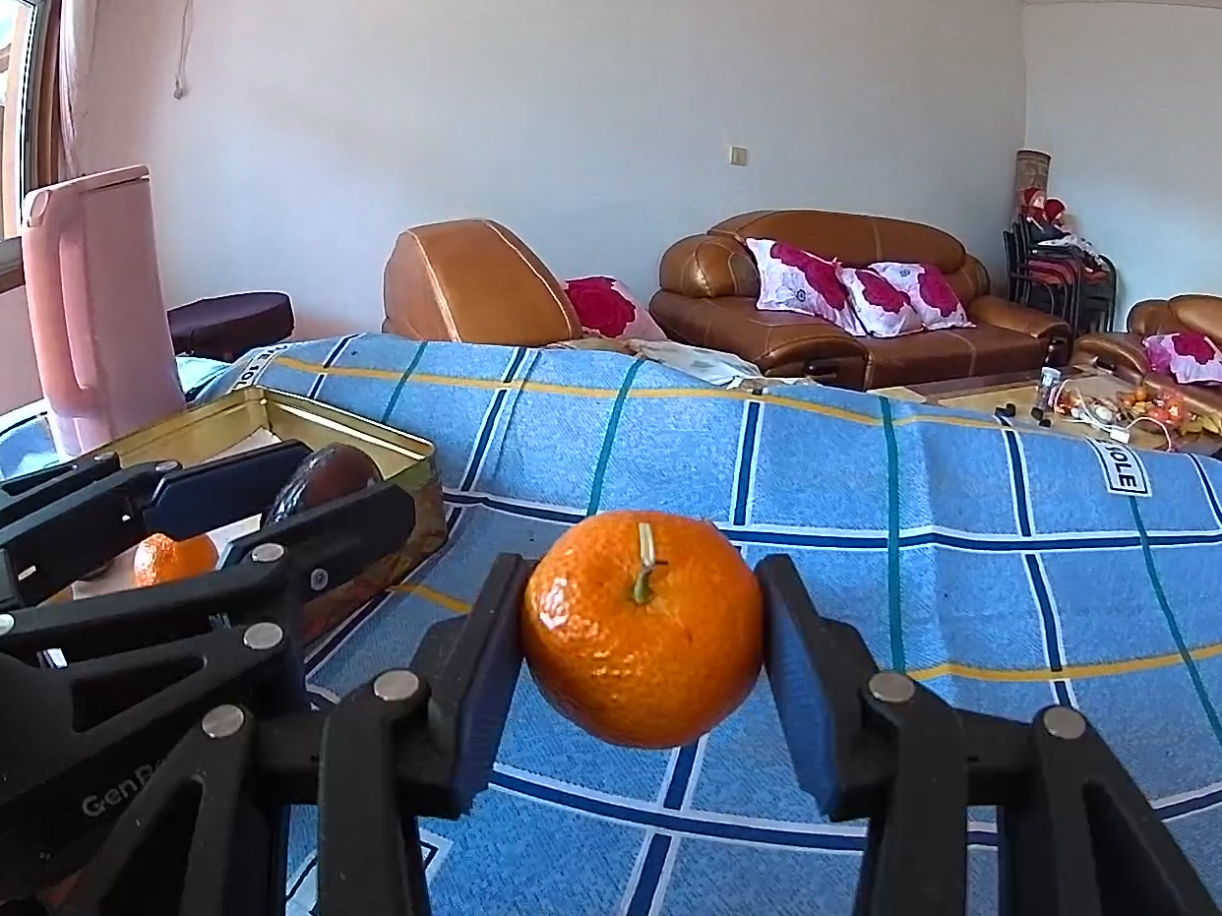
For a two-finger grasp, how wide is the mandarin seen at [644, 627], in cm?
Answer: 4.1
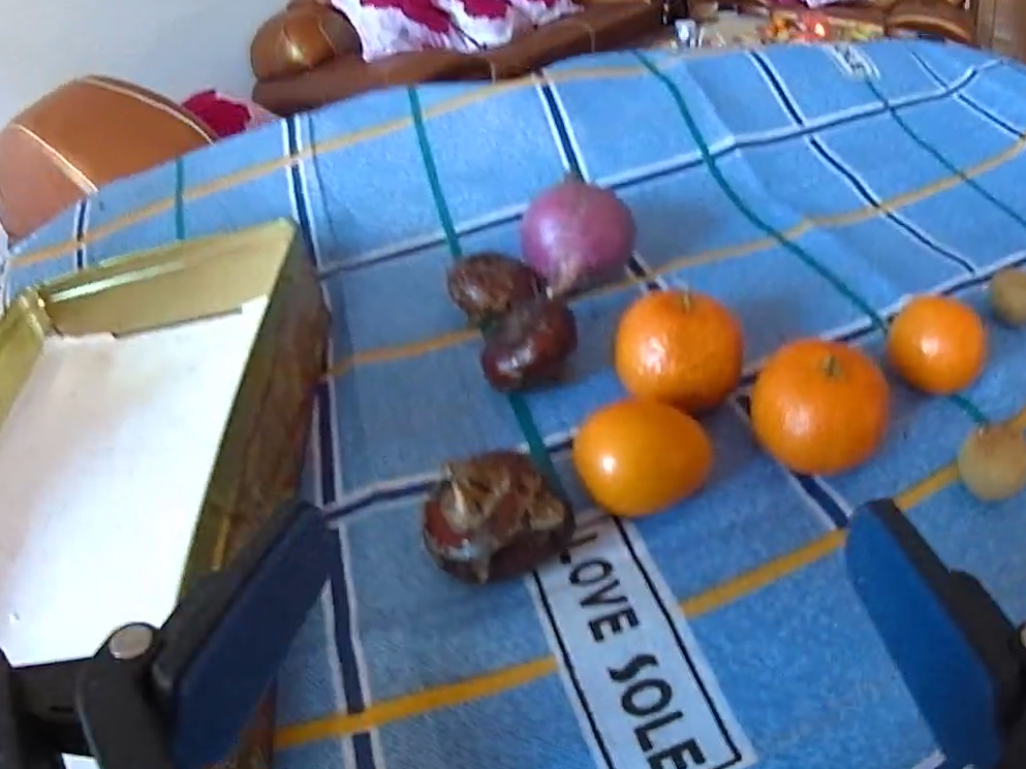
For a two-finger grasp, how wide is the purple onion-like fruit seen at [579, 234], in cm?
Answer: 5.3
